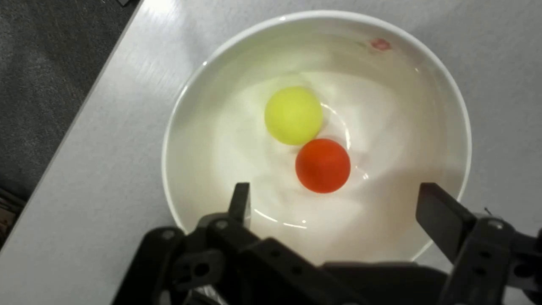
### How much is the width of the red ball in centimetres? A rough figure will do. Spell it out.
four centimetres

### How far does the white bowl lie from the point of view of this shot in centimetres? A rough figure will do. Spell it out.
twenty-one centimetres

